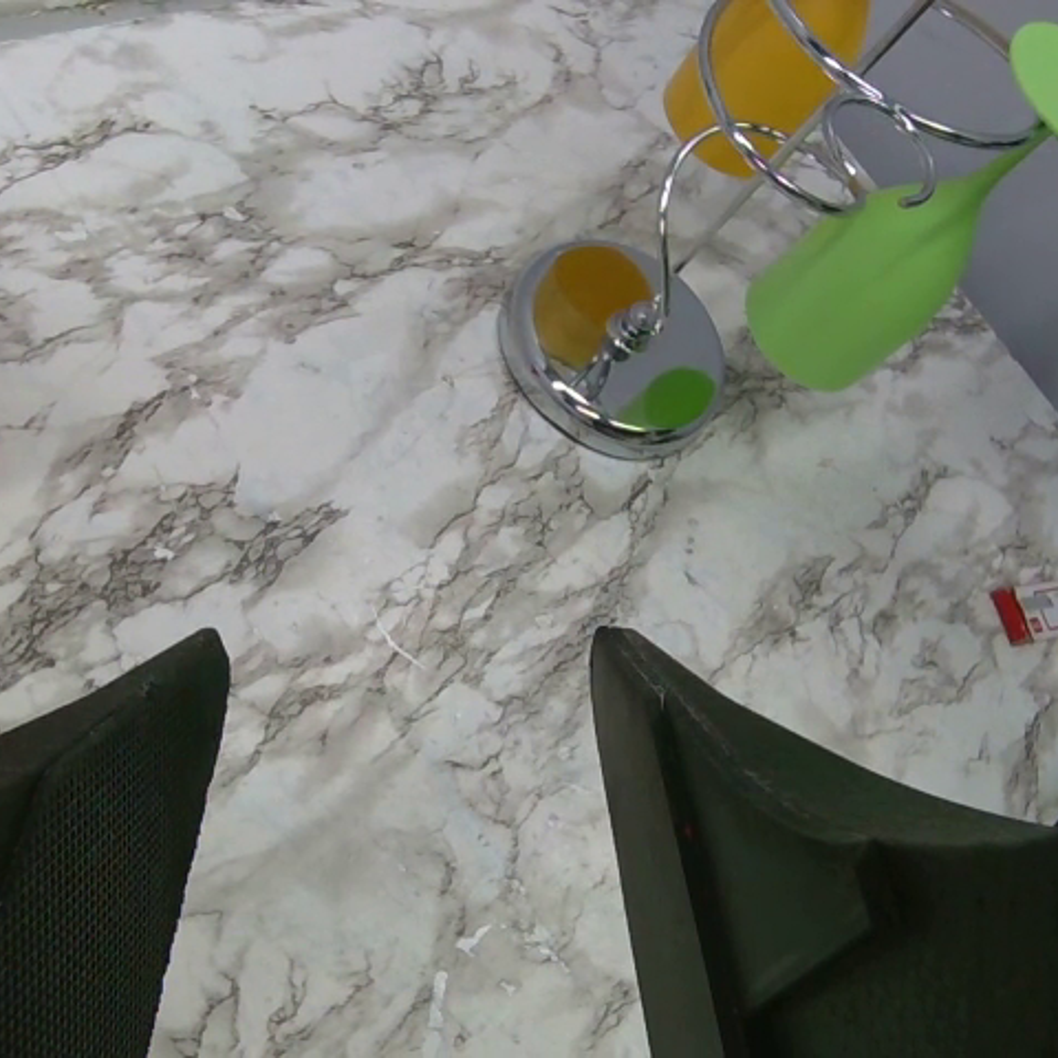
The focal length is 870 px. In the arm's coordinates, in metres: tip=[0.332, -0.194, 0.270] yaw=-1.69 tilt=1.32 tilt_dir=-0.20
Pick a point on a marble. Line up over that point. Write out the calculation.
Marble: pixel (234, 230)
Spot straight below the gripper: (242, 822)
Offset right in the image ≈ -0.035 m
Offset up in the image ≈ 0.310 m
Image right, in the arm's axes = (cos(yaw), sin(yaw)) = (cos(-1.69), sin(-1.69)) = (-0.119, -0.993)
Image up, in the arm's axes = (-sin(yaw), cos(yaw)) = (0.993, -0.119)
Move = offset right × image right + offset up × image up = -0.035 × (-0.119, -0.993) + 0.310 × (0.993, -0.119) = (0.312, -0.002) m
New position = tip + move = (0.332, -0.194) + (0.312, -0.002) = (0.644, -0.196) m
Distance to move = √(0.312² + (-0.002)²) = 0.312 m
Lined up before the move (within 0.02 m)? 0.312 ≥ 0.02, so no
